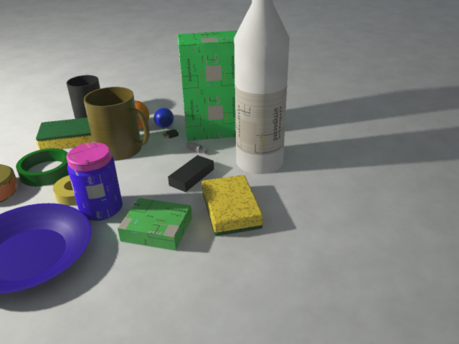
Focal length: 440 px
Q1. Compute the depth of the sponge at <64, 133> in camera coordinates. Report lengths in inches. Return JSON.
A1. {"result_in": 34.5}

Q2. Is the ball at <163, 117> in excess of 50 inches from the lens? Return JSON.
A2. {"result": false}

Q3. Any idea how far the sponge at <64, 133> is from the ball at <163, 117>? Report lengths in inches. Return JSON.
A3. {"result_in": 7.9}

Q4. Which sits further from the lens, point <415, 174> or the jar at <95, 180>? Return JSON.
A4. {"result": "point <415, 174>"}

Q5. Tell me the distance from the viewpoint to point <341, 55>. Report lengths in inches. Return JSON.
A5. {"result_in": 51.6}

